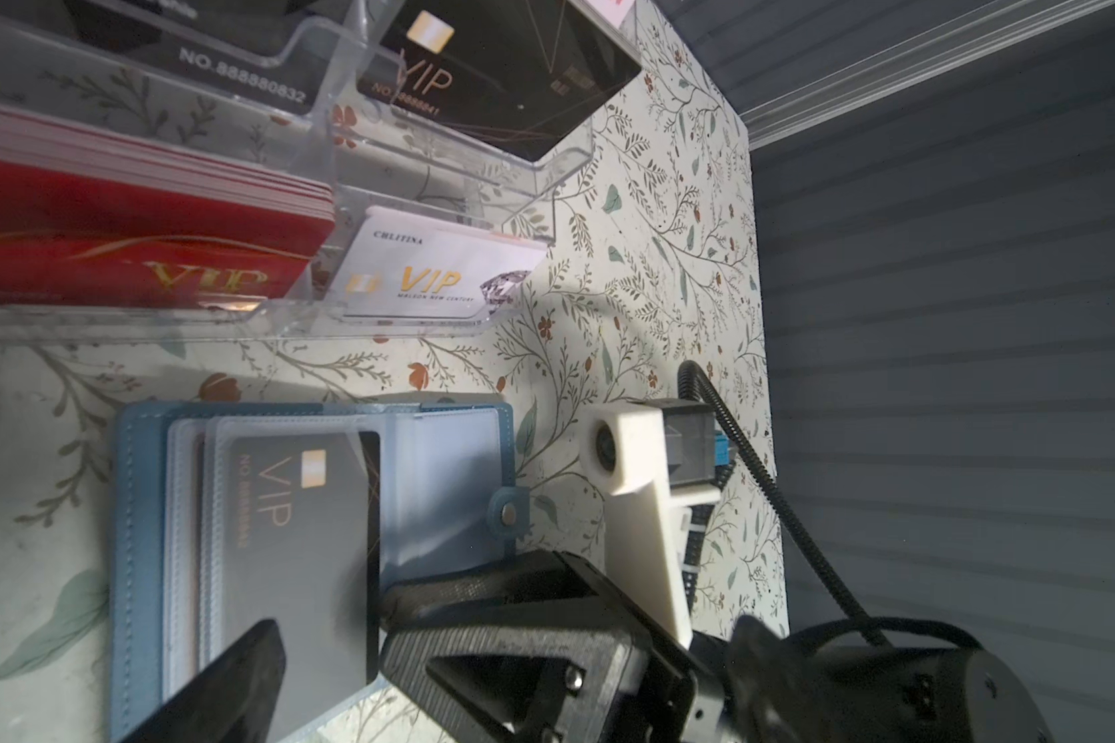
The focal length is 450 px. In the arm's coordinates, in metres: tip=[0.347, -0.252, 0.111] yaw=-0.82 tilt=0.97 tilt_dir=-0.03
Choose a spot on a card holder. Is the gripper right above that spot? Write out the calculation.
Card holder: pixel (140, 539)
Spot straight below the gripper: (318, 578)
Error right in the picture ≈ -0.049 m
Error up in the picture ≈ 0.017 m
Picture right, in the arm's axes = (cos(yaw), sin(yaw)) = (cos(-0.82), sin(-0.82)) = (0.682, -0.731)
Picture up, in the arm's axes = (-sin(yaw), cos(yaw)) = (0.731, 0.682)
Move = error right × picture right + error up × picture up = -0.049 × (0.682, -0.731) + 0.017 × (0.731, 0.682) = (-0.021, 0.047) m
Goal = tip + move = (0.347, -0.252) + (-0.021, 0.047) = (0.326, -0.205) m
Distance to move = √((-0.021)² + 0.047²) = 0.051 m
Lined up (within 0.02 m)? 0.051 ≥ 0.02, so no
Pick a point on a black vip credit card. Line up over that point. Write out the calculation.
Black vip credit card: pixel (306, 539)
Spot straight below the gripper: (318, 578)
Error right in the picture ≈ -0.006 m
Error up in the picture ≈ 0.013 m
Picture right, in the arm's axes = (cos(yaw), sin(yaw)) = (cos(-0.82), sin(-0.82)) = (0.682, -0.731)
Picture up, in the arm's axes = (-sin(yaw), cos(yaw)) = (0.731, 0.682)
Move = error right × picture right + error up × picture up = -0.006 × (0.682, -0.731) + 0.013 × (0.731, 0.682) = (0.005, 0.013) m
Goal = tip + move = (0.347, -0.252) + (0.005, 0.013) = (0.352, -0.239) m
Distance to move = √(0.005² + 0.013²) = 0.014 m
Lined up before the move (within 0.02 m)? 0.014 < 0.02, so yes
